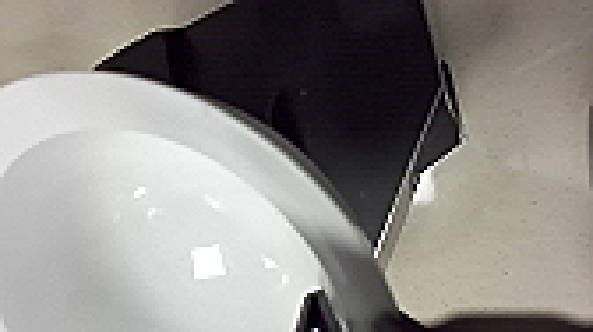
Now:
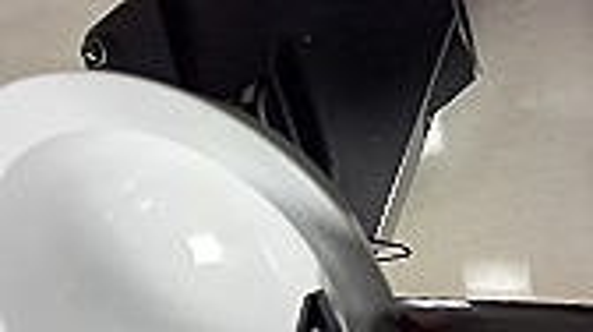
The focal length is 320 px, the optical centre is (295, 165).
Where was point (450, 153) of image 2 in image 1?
[438, 208]
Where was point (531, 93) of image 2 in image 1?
[515, 157]
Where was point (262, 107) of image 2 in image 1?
hidden
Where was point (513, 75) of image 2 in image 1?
[499, 140]
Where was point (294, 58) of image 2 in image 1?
[291, 110]
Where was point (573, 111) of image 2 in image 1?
[556, 178]
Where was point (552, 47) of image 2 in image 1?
[535, 117]
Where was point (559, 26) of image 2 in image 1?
[541, 98]
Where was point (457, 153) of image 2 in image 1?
[444, 209]
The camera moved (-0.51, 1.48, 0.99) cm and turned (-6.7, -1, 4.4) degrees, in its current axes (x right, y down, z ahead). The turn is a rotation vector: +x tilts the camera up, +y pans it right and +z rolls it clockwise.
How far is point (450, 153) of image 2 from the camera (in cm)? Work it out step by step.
Same point in image 1: (438, 208)
Lens distortion: small
Corrected for the turn = (438, 208) rotated by (6.7, 1, -4.4) degrees = (445, 159)
Shift in y = 159 - 153 = 6 px, too small to triangulate
Estimated depth ≈ 68.1 cm
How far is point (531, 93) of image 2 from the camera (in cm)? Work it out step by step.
Same point in image 1: (515, 157)
Lens distortion: small
Corrected for the turn = (515, 157) rotated by (6.7, 1, -4.4) degrees = (524, 101)
Shift in y = 101 - 93 = 8 px, too small to triangulate
Estimated depth ≈ 60.4 cm
